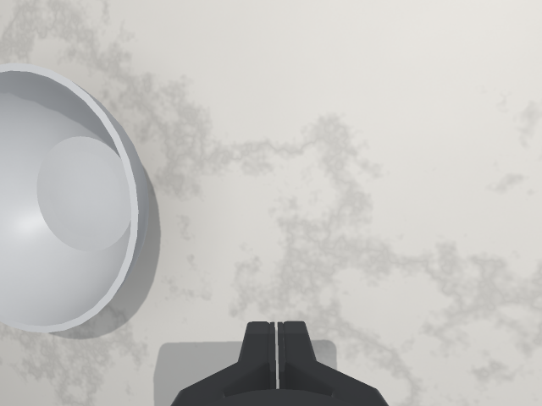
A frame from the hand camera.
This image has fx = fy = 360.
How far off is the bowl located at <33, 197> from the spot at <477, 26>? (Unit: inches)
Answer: 8.6
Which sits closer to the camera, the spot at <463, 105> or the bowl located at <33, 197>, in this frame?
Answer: spot at <463, 105>
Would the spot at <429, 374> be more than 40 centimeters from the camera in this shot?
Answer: No
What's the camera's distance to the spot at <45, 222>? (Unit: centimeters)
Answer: 19.2
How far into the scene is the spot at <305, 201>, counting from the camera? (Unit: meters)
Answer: 0.162
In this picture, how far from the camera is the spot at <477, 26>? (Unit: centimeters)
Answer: 13.8
